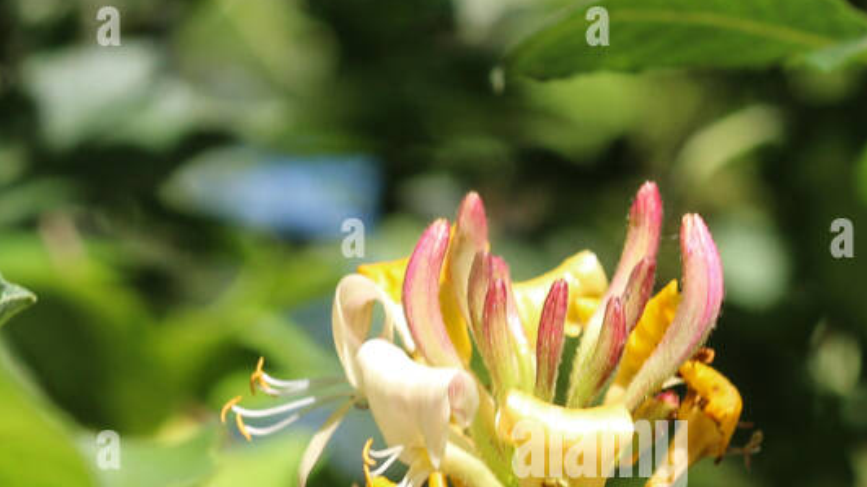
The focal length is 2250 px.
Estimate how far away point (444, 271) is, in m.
0.25
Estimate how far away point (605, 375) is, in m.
0.25
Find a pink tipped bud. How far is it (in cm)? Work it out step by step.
Position in the image: (686, 310)
Opposite edges: (633, 408), (708, 225)
Span in the image = √((708 - 633)² + (408 - 225)²) = 198 px
Real span ≈ 2.2 cm
Distance from the camera = focal length × real span / span in the image = 2250 × 2.2 / 198 = 25.0 cm
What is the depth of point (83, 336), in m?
0.42
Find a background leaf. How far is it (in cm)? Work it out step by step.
Position in the image: (691, 23)
Opposite edges: (506, 57), (856, 10)
Span in the image = √((856 - 506)² + (57 - 10)²) = 353 px
Real span ≈ 4.8 cm
Distance from the camera = focal length × real span / span in the image = 2250 × 4.8 / 353 = 30.6 cm
